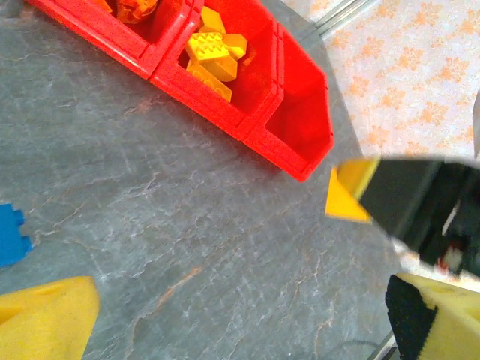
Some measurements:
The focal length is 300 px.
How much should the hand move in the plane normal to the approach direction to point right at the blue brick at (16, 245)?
It's 12.3 cm to the left and 3.0 cm down in the gripper's frame.
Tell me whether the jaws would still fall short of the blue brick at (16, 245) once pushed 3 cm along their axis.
yes
